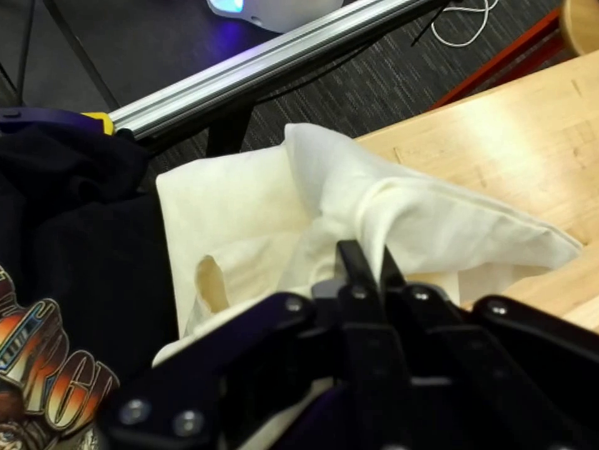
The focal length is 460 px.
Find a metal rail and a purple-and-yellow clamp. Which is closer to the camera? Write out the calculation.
Metal rail: at (258, 66), depth ≈ 44.8 cm
Purple-and-yellow clamp: at (40, 118), depth ≈ 35.3 cm
Comparison: 35.3 < 44.8
Closer to the camera: purple-and-yellow clamp
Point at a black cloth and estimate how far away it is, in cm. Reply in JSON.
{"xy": [113, 274], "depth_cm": 31.8}
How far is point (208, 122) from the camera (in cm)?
45.6
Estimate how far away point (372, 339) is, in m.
0.098
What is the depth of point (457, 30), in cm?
161.1
